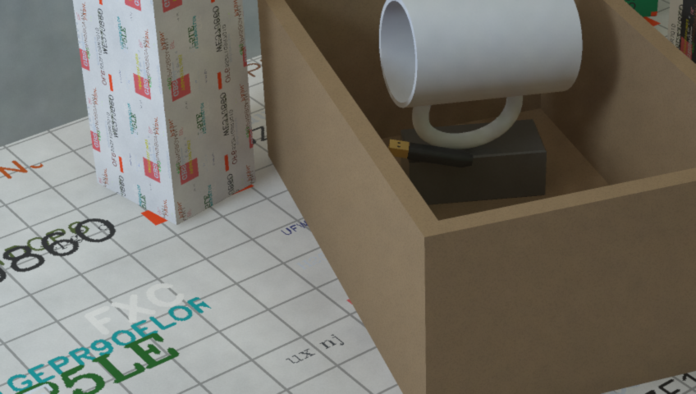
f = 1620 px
Operator: Give the depth of the plug at <430, 153> relative to the camera. No need to be exact. Don't use digits.
Robot: Nine hundred seventy-five millimetres.
Operator: What's the camera's distance to the block at <489, 169>? No need to be exact. Don't use digits.
Robot: Nine hundred ninety-one millimetres.
Operator: Straight-line distance, the plug at <430, 153> to pixel <629, 64>? No need to be exact. Don't use digits.
Robot: One hundred twenty-nine millimetres.
Operator: Find the distance between pixel <654, 120> and the camera. No need to be exact. Don't use digits.
Robot: Nine hundred thirty-five millimetres.
Operator: i need the depth for the mug at <476, 57>
No need to be exact. Don't use digits.
Robot: Nine hundred twenty-four millimetres.
Operator: What's the straight distance from pixel <113, 121> over to the block at <489, 169>? No need to be exact. Don't use digits.
Robot: Two hundred thirty-two millimetres.
Operator: Estimate the camera's range to pixel <515, 198>. No need to be exact. Don't use digits.
Robot: One thousand five millimetres.
